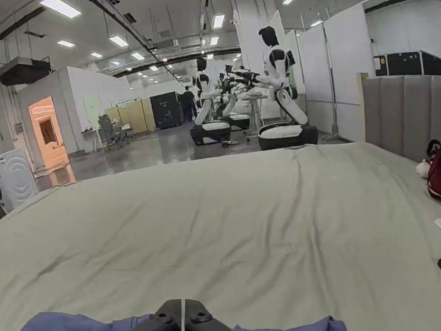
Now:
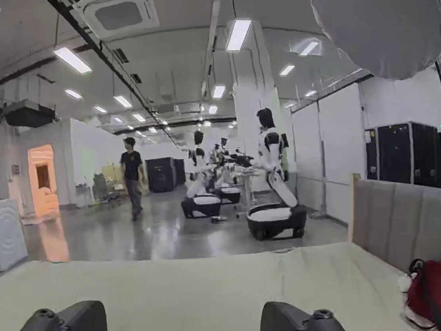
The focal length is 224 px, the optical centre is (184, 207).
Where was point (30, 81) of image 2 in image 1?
[19, 39]
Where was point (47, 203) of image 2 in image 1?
[55, 156]
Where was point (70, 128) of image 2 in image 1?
[68, 76]
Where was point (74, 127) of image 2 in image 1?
[72, 75]
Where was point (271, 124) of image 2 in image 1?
[275, 43]
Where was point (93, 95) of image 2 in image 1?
[87, 42]
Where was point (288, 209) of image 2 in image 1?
[298, 126]
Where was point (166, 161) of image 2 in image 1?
[171, 96]
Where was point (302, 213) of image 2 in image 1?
[314, 131]
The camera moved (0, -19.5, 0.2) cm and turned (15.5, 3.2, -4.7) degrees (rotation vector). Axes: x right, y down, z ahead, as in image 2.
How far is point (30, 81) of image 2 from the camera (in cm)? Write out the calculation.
Same point in image 1: (19, 39)
Lens distortion: too large to triangulate
Estimated depth ≈ 593.7 cm
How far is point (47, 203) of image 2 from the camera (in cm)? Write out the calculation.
Same point in image 1: (55, 156)
Lens distortion: too large to triangulate
Estimated depth ≈ 698.0 cm
